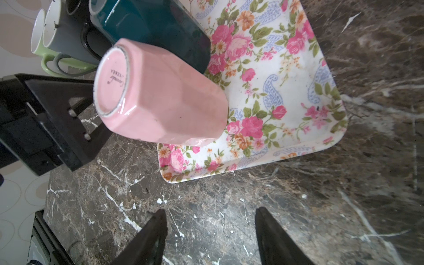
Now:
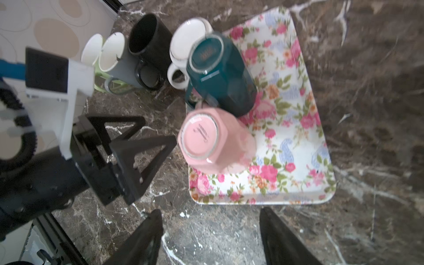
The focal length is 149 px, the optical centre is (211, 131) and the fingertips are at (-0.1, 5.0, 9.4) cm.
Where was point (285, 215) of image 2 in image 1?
[279, 179]
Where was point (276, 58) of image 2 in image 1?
out of view
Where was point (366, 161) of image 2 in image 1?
[394, 73]
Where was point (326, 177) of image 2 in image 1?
[332, 110]
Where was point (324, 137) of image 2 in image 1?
[321, 54]
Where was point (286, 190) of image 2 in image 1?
[276, 145]
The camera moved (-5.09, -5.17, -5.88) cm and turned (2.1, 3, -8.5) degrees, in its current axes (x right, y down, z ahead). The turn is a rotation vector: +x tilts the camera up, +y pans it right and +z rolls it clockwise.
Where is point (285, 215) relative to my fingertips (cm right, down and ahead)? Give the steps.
Match in image 1: (279, 179)
Lens distortion: small
Without the rotation = (279, 179) rotated by (-2.1, -3, 8.5) degrees = (263, 193)
Parallax in x = 263 - 285 = -22 px
Pixels from centre = 263 - 211 = 52 px
Depth = (focal length × move right - pixels from centre × move ahead) / parallax = (149 × (-5.09) - 52 × (-5.88)) / (-22) = (-758.41 - (-305.76)) / (-22) = -452.65 / (-22) = 20.6 cm
Right of the camera ≈ 10.1 cm
Down from the camera ≈ 11.0 cm
From the fingertips = (right, down, depth) - fingertips = (10.1, 11.0, 20.6) - (-0.1, 5.0, 9.4) = (10.2, 6.0, 11.2) cm
Between the fingers? no
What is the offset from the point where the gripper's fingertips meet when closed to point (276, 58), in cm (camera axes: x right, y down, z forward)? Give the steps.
Match in image 1: out of view, so can't triangulate
Depth by eye ≈ 25.6 cm
Right of the camera ≈ 11.1 cm
Down from the camera ≈ -11.8 cm
From the fingertips = (right, down, depth) - fingertips = (11.1, -11.8, 25.6) - (-0.1, 5.0, 9.4) = (11.2, -16.8, 16.2) cm
Between the fingers? no
